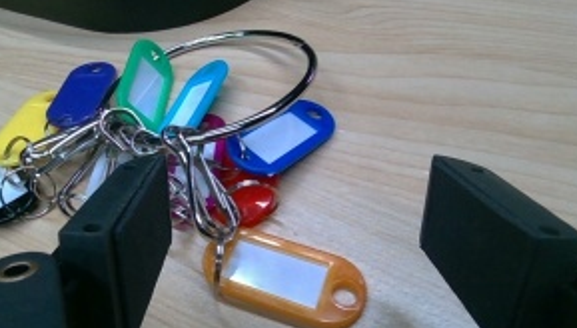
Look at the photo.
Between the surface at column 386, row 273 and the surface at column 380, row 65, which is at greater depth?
The surface at column 380, row 65

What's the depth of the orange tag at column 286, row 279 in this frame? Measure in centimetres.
About 12.3 centimeters

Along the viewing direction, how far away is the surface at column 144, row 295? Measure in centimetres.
About 8.0 centimeters

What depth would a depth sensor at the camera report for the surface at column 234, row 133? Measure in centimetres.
About 13.4 centimeters

